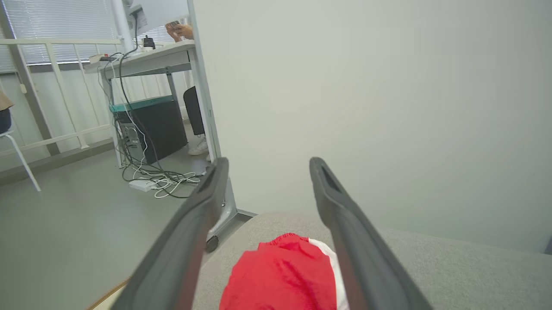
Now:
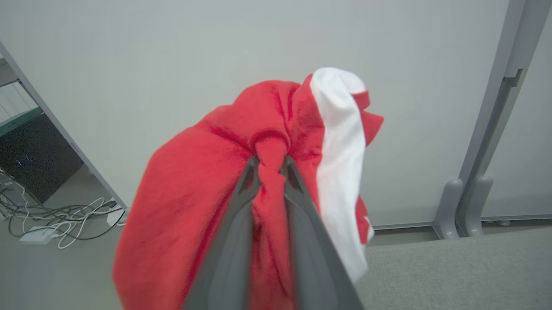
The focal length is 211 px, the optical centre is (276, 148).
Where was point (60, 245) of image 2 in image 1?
[156, 195]
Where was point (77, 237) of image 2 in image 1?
[170, 193]
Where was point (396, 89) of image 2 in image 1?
[501, 109]
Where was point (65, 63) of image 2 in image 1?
[231, 52]
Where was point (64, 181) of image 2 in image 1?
[170, 153]
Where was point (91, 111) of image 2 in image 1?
[233, 90]
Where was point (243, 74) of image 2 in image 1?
[357, 77]
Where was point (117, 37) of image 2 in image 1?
[274, 39]
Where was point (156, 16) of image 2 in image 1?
[306, 28]
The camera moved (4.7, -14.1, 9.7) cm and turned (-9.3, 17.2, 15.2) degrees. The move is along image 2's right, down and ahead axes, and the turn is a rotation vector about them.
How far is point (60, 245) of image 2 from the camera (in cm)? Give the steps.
Same point in image 1: (156, 195)
Lens distortion: too large to triangulate
Depth by eye ~ 94.8 cm
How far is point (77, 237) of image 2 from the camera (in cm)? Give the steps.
Same point in image 1: (170, 193)
Lens distortion: too large to triangulate
Depth by eye ~ 96.5 cm
